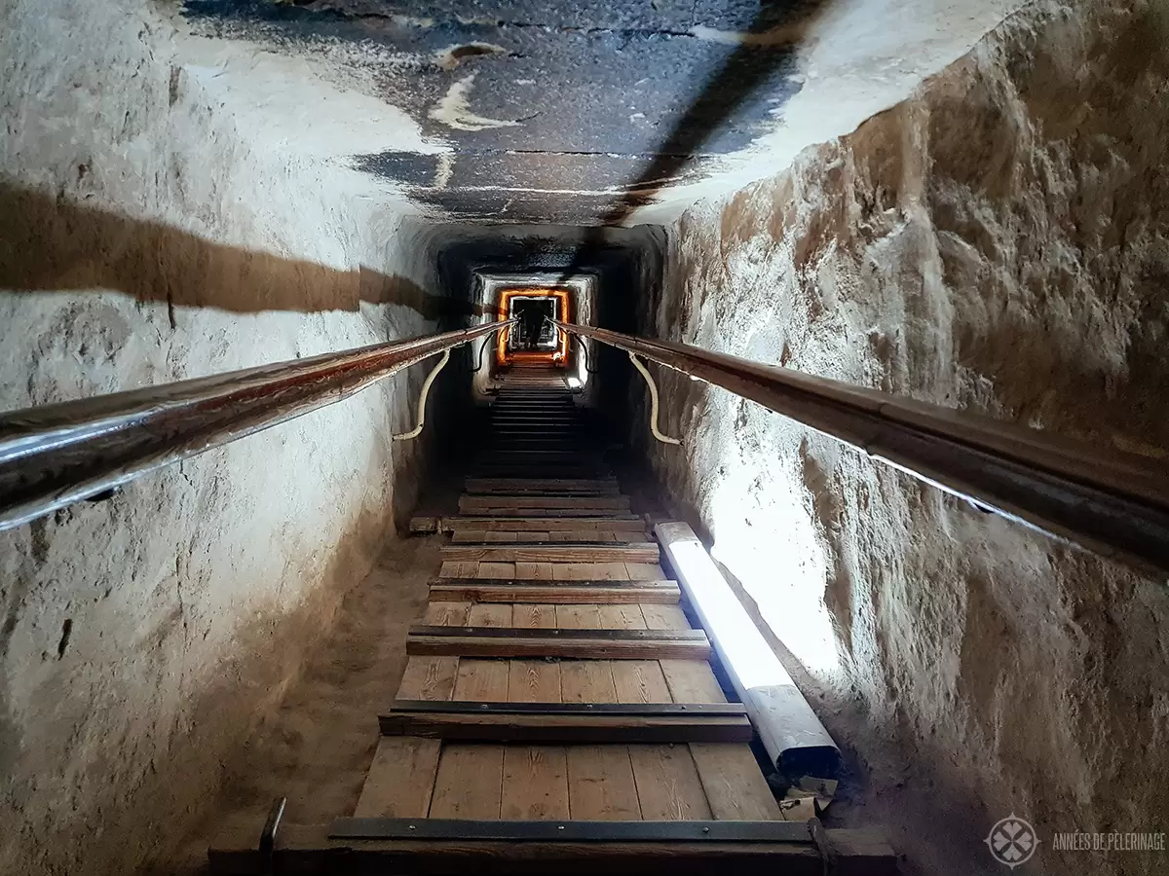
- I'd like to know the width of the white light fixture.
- approx. 0.10 m
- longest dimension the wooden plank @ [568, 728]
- approx. 0.70 m
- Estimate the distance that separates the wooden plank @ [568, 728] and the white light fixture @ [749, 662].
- approx. 0.41 m
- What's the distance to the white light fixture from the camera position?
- approx. 1.67 m
